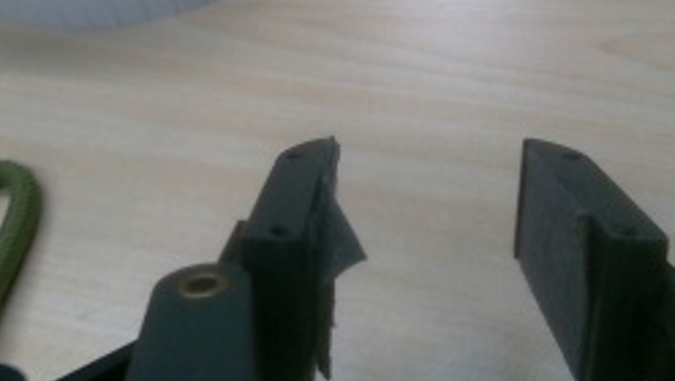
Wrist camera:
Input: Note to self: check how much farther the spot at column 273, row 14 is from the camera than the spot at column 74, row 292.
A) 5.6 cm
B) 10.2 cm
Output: A) 5.6 cm
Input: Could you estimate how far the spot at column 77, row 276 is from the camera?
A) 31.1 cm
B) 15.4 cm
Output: B) 15.4 cm
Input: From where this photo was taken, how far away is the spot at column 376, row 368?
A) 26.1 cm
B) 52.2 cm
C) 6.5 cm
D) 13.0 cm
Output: D) 13.0 cm
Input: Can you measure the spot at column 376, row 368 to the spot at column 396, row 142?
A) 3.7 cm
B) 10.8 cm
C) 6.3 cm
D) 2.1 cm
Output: C) 6.3 cm
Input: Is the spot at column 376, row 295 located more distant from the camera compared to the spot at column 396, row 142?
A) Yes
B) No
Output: B) No
